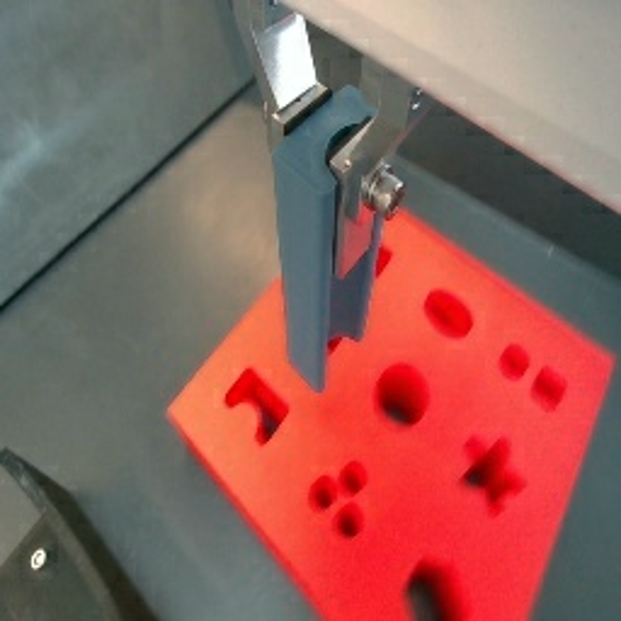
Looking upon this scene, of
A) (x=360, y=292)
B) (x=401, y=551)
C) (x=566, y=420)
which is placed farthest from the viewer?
(x=566, y=420)

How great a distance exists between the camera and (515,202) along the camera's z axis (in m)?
0.385

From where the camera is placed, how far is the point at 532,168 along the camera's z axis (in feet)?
1.183

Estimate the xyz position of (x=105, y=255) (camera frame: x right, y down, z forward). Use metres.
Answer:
(-0.208, -0.043, 0.395)

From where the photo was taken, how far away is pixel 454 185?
0.420m

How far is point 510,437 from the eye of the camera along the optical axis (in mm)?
247

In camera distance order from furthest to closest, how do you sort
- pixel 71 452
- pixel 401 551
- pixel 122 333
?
1. pixel 122 333
2. pixel 71 452
3. pixel 401 551

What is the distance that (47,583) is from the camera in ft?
0.856

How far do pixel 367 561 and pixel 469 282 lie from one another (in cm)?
18.0

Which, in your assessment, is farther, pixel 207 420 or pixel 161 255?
pixel 161 255

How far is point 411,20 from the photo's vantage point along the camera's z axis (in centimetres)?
7.0

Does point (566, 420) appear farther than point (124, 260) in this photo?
No

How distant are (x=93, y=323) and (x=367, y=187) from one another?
0.329m

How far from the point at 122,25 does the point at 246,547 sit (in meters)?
0.439

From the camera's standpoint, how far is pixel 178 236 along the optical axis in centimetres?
40.3

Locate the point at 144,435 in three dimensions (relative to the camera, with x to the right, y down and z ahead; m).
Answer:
(-0.131, 0.077, 0.309)

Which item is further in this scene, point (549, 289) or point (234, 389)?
point (549, 289)

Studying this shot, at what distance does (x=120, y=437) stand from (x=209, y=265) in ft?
0.482

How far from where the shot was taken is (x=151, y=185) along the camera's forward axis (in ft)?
1.442

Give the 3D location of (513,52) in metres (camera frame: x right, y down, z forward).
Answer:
(0.034, -0.032, 0.062)

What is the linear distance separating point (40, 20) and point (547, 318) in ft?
1.711

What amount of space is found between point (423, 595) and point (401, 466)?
0.208ft

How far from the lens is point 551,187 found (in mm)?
357
